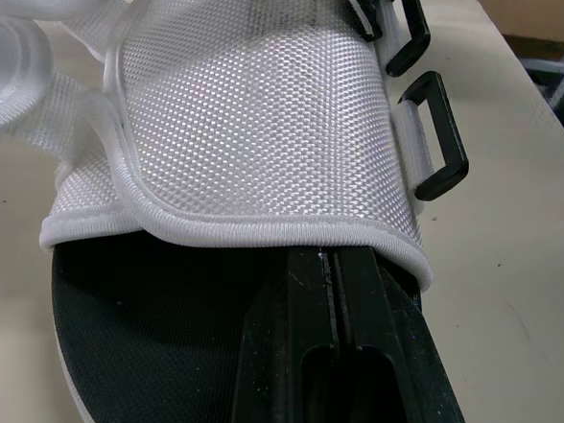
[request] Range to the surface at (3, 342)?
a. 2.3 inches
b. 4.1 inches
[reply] b.
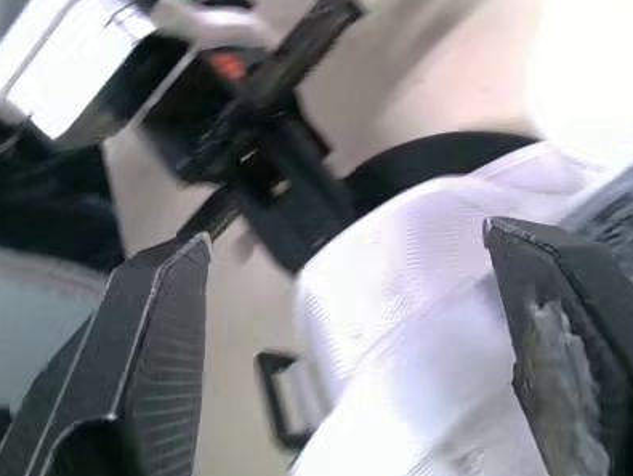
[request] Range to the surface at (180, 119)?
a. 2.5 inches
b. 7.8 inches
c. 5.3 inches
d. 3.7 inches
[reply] b.
